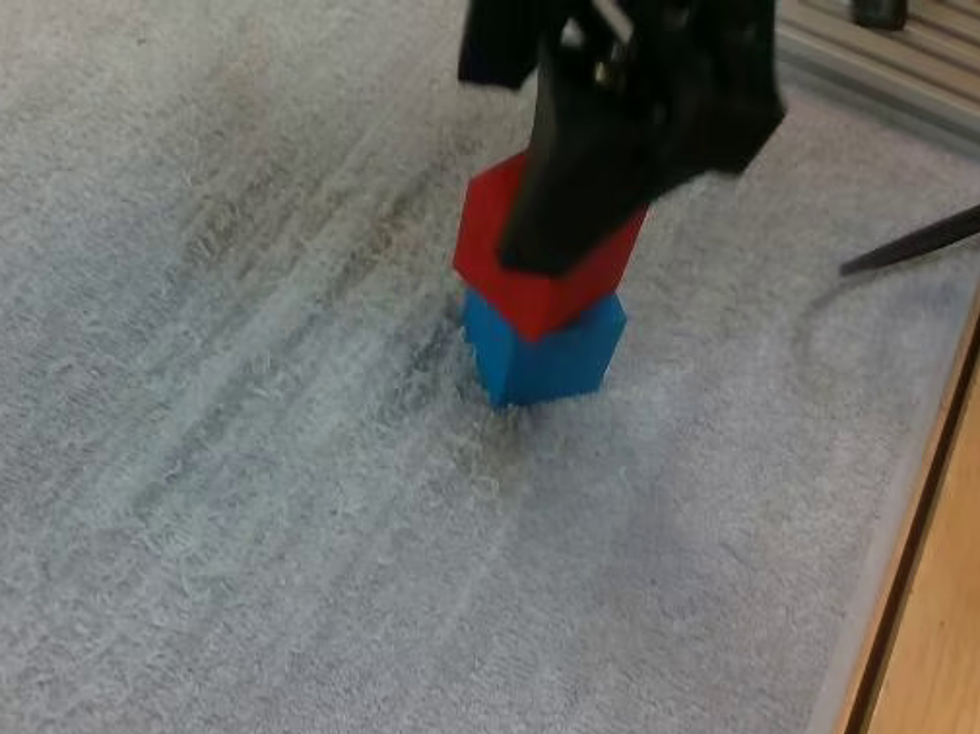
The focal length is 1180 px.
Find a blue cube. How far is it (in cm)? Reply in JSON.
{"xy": [563, 364], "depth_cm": 38.6}
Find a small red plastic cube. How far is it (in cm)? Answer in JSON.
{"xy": [538, 305], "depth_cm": 35.4}
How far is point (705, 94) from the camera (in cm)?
24.7
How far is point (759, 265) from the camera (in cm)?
44.1
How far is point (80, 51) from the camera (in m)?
0.477
